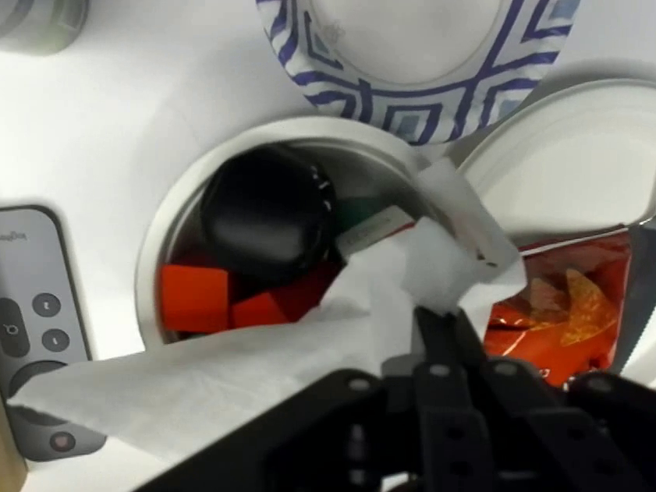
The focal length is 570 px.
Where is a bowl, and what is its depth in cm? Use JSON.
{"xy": [421, 67], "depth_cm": 28.6}
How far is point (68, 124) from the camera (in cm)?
26.8
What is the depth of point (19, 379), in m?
0.30
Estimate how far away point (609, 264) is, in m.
0.32
